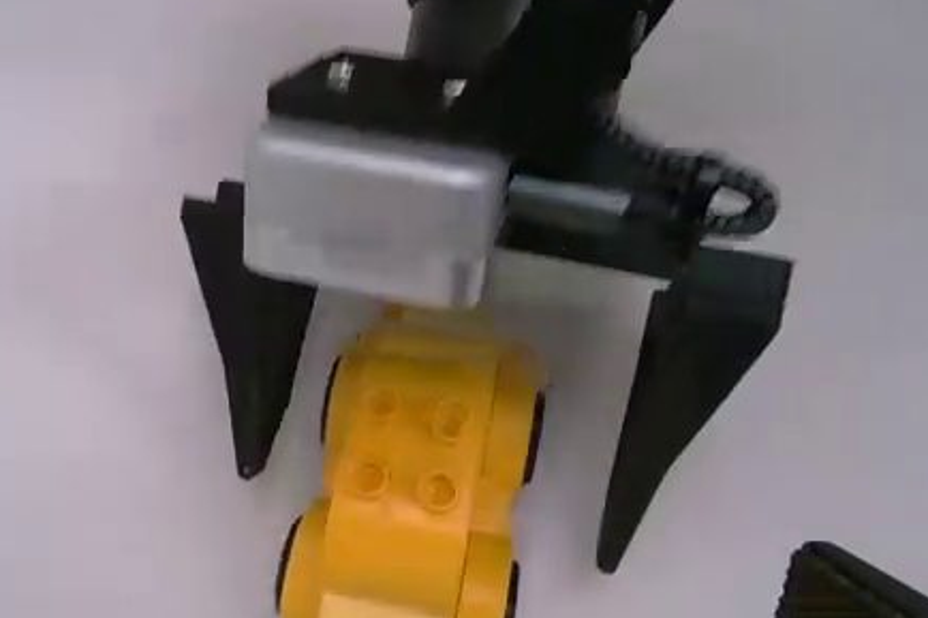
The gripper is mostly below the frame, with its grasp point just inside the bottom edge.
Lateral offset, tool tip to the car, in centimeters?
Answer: Right: 0.5 cm.
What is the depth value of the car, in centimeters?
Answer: 20.0 cm.
